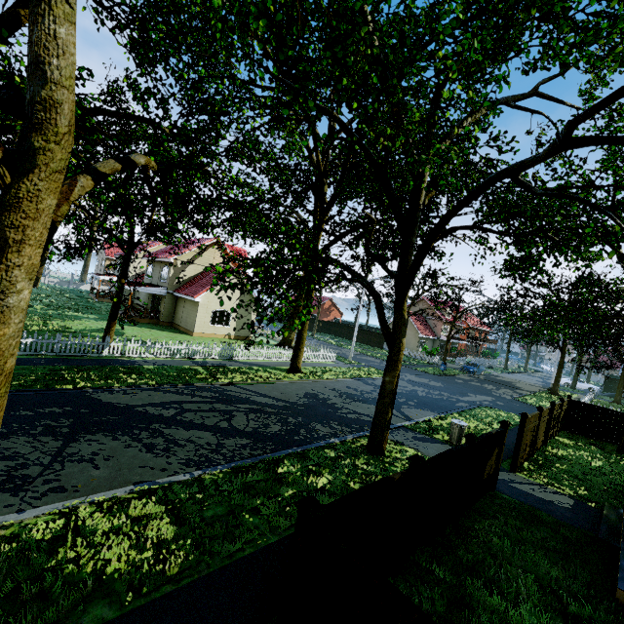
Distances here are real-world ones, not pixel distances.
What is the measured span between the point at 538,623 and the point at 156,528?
21.9ft

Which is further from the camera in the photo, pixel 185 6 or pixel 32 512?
pixel 185 6

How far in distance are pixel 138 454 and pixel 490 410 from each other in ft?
71.1

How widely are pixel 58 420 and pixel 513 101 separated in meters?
18.4

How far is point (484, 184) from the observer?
7.16m

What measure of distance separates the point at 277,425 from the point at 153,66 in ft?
47.4

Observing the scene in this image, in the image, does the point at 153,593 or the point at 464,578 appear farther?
the point at 464,578

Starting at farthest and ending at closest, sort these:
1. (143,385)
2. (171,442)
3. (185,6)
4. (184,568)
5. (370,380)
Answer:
1. (370,380)
2. (143,385)
3. (185,6)
4. (171,442)
5. (184,568)

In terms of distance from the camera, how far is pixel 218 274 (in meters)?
8.09

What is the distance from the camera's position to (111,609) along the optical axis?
4352 mm

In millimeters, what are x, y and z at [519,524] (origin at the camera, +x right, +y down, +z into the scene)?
(5453, 5581, 8211)

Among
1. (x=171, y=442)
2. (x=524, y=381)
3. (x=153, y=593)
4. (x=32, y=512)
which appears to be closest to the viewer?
(x=153, y=593)

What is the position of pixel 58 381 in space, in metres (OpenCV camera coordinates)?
(-9.82, 2.71, 12.11)

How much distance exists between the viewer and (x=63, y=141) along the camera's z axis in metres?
3.74

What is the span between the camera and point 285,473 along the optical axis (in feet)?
28.8

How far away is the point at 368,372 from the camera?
26.6m

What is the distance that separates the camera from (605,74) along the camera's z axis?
12133mm

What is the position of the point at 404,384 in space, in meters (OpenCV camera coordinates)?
(7.34, 5.78, 24.84)

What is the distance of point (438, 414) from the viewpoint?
18.0m

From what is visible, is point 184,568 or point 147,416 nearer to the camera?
point 184,568

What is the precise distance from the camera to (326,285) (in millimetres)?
10750

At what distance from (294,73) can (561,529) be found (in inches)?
490

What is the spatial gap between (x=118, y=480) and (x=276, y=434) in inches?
204
